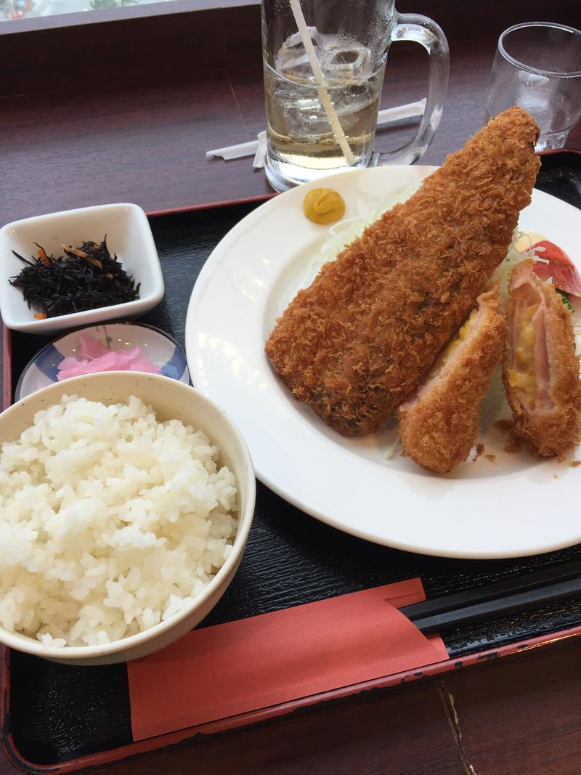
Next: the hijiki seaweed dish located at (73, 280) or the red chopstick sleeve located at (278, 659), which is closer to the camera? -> The red chopstick sleeve
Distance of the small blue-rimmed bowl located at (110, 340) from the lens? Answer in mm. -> 461 millimeters
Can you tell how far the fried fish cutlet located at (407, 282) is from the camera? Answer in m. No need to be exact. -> 0.43 meters
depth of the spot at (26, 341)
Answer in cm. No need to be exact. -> 47 centimeters
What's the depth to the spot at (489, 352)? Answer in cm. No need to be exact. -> 40 centimeters
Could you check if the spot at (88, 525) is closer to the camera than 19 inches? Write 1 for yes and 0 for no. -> 1
